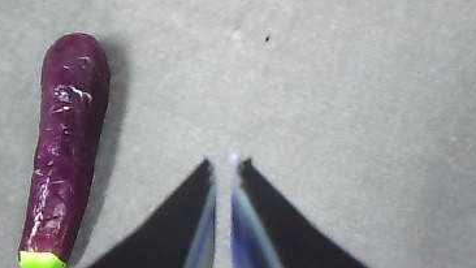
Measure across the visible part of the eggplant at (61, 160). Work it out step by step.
Physical size ≈ 3.6 cm
Edges: (34, 157), (94, 165)
Size in the image = √((94 - 34)² + (165 - 157)²) = 61 px
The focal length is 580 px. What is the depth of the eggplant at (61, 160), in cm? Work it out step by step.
Depth = focal length · physical size / size in the image = 580 · 3.6 / 61 = 34.2 cm
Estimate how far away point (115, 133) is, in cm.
39.3
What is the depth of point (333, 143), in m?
0.378
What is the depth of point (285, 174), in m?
0.371
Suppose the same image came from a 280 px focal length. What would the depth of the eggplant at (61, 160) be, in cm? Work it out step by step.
Depth = focal length · physical size / size in the image = 280 · 3.6 / 61 = 16.5 cm
